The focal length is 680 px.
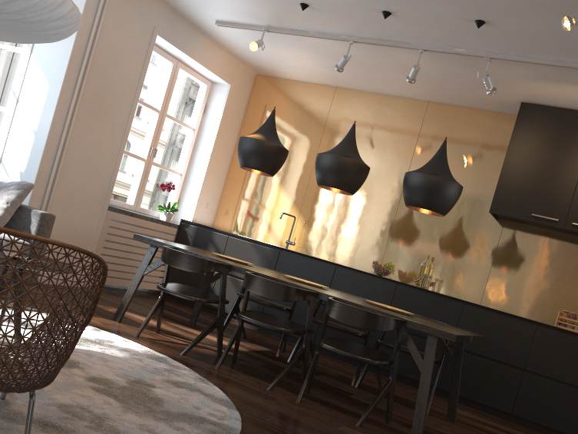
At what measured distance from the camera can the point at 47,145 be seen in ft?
18.3

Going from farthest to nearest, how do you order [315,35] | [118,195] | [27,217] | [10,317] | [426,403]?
[118,195], [315,35], [27,217], [426,403], [10,317]

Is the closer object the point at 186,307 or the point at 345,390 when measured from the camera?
the point at 345,390

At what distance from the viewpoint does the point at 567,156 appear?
20.2ft

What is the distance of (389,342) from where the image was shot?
210 inches

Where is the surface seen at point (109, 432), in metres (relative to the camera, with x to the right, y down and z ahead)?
(-0.70, 0.84, 2.57)

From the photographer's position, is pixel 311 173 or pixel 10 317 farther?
pixel 311 173

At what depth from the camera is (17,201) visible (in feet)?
16.2

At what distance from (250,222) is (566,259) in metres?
3.37

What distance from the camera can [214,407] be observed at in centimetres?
338

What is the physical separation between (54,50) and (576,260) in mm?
5011

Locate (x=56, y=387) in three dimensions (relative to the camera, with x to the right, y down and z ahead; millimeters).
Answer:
(-1034, 757, 2942)

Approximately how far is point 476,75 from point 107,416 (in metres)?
4.54

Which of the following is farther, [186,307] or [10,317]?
[186,307]

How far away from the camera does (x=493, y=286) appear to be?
667cm

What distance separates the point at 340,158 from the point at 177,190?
3219mm

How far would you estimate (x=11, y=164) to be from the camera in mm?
5675

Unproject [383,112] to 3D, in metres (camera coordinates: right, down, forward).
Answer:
(1.01, -1.12, 7.44)

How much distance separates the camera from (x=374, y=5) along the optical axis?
5.13 m

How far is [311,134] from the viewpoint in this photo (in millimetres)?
7750

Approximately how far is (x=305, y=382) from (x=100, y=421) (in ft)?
5.85

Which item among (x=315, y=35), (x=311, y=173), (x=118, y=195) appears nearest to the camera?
(x=315, y=35)

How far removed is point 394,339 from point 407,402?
103cm
